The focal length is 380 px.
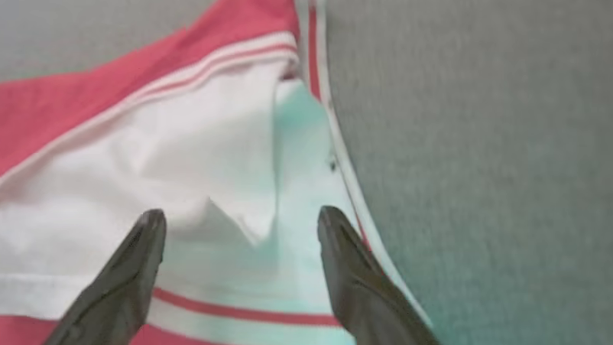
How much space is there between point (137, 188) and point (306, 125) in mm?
71

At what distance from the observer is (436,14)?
0.594 ft

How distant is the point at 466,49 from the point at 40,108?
0.204m

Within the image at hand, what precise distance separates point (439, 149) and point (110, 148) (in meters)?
0.130

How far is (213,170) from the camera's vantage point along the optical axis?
140 millimetres

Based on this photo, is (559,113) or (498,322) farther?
(559,113)

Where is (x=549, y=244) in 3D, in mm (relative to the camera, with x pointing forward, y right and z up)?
(130, 75, -23)

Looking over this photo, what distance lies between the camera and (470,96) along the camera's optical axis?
0.518 ft

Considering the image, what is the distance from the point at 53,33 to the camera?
24.6 centimetres

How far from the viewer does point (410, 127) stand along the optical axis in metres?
0.156

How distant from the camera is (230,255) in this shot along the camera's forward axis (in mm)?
129

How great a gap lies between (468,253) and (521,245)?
0.61 inches

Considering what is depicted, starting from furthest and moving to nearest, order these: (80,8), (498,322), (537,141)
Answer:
(80,8) > (537,141) > (498,322)

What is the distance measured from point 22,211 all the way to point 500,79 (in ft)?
0.666

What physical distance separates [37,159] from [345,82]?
0.141 metres

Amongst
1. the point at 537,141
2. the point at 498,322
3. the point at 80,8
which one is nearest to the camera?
the point at 498,322

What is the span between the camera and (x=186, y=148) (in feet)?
0.464

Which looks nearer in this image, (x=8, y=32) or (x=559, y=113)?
(x=559, y=113)

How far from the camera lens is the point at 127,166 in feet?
0.476

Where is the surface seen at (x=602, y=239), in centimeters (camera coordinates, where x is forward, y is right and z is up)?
(12.8, 8.9, -2.0)

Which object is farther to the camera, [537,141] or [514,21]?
[514,21]

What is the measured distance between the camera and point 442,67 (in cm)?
16.7

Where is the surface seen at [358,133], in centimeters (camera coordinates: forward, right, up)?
(15.9, 2.0, 1.5)
